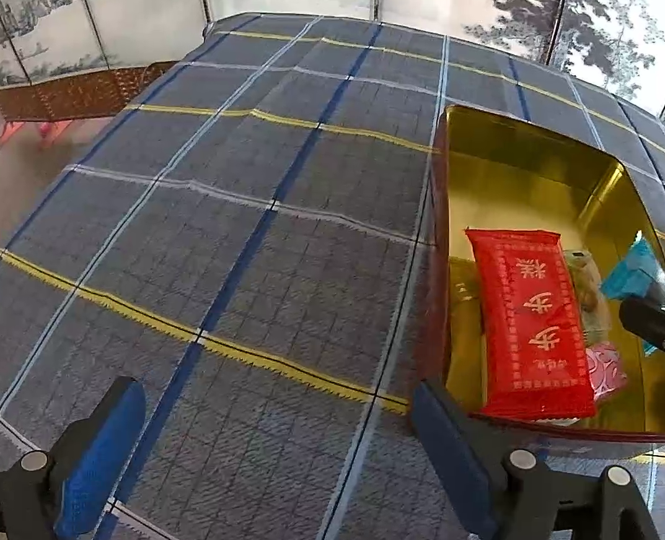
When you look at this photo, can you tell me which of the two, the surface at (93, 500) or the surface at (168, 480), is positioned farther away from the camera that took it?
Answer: The surface at (168, 480) is the more distant one.
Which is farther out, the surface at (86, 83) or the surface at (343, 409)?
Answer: The surface at (86, 83) is deeper.
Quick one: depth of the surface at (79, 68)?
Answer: Maybe 1123 mm.
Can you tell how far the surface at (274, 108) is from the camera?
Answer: It's about 346 mm away.
